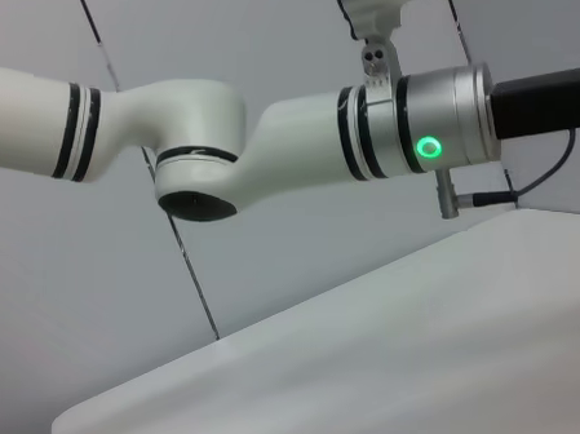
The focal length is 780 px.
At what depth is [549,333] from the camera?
0.61 meters

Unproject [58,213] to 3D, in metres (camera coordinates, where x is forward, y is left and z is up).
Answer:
(0.849, 0.250, 0.004)

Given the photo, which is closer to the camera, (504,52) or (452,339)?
(452,339)

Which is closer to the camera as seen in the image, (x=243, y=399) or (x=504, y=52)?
(x=243, y=399)

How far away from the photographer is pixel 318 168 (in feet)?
1.63

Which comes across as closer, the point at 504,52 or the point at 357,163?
the point at 357,163

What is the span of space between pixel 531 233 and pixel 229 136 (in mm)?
458

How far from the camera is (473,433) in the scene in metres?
0.51

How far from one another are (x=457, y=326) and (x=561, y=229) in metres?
0.23

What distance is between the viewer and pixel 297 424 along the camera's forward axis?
61.5 centimetres

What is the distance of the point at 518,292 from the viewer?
2.346 ft

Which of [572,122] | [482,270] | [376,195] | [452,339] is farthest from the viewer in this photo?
[376,195]

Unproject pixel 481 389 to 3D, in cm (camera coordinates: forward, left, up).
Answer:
(56.3, -13.6, -12.2)

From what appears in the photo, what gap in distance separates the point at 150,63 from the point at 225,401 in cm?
37.4

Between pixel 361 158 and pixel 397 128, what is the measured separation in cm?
3.0

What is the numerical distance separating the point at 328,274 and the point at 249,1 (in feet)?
1.08

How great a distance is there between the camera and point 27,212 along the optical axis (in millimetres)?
840

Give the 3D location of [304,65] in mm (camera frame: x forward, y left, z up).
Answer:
(898, -16, 176)

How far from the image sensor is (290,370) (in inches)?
28.74

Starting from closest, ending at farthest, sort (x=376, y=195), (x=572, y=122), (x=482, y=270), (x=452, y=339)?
(x=572, y=122)
(x=452, y=339)
(x=482, y=270)
(x=376, y=195)

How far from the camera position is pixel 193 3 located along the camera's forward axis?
85.7 cm

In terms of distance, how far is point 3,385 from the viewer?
0.85m

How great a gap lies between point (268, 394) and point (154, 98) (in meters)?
0.29
